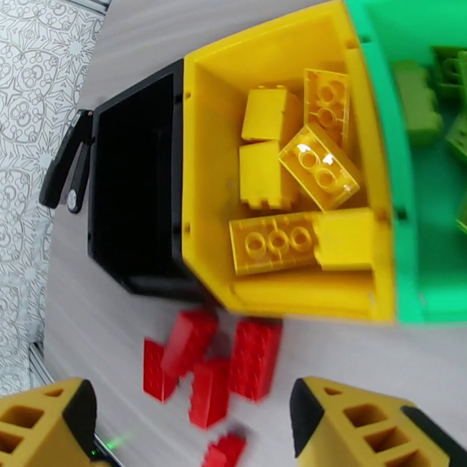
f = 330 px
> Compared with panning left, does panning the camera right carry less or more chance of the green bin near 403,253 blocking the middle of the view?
more
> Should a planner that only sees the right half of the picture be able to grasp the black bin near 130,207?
no
